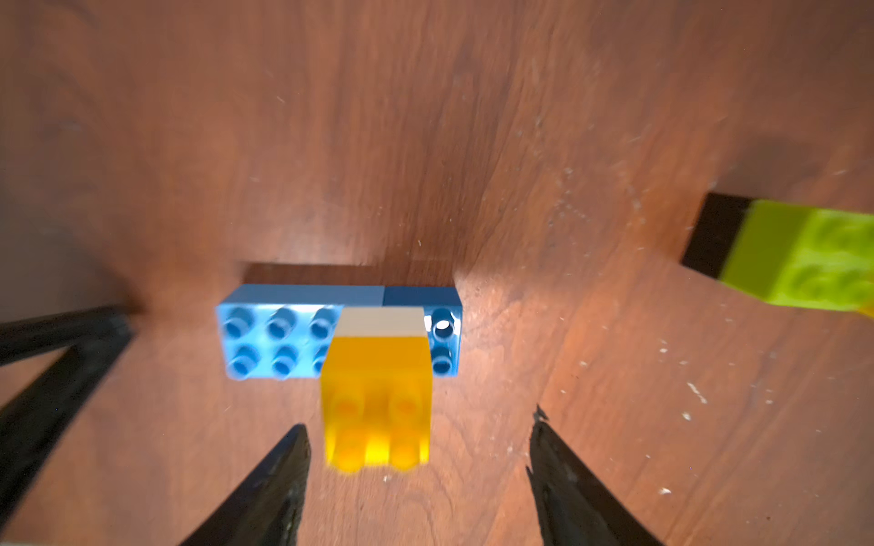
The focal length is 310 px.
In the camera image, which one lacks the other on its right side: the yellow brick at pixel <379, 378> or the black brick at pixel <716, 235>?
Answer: The black brick.
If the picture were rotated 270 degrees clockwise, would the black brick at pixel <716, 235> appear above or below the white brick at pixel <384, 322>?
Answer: Above.
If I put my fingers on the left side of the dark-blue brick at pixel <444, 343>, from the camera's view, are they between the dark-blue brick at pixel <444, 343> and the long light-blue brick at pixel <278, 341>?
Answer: Yes.
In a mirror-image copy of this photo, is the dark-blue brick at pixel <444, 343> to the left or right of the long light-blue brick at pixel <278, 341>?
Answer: Left.
